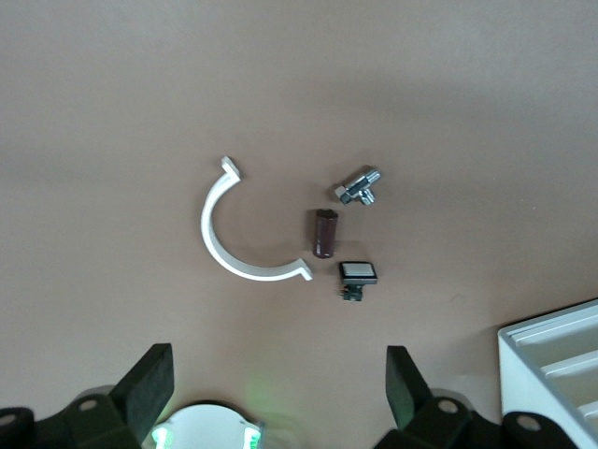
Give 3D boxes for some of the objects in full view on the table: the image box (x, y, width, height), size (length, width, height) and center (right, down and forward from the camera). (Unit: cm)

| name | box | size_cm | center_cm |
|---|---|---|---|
| white curved plastic part | [201, 156, 112, 126] | [19.6, 9.8, 1.7] | [-7.1, 1.6, 48.1] |
| metal pipe fitting | [335, 168, 46, 37] | [5.8, 3.9, 1.8] | [7.9, -4.4, 46.4] |
| dark brown cylinder | [313, 209, 25, 50] | [6.3, 2.7, 2.4] | [3.4, 1.1, 48.5] |

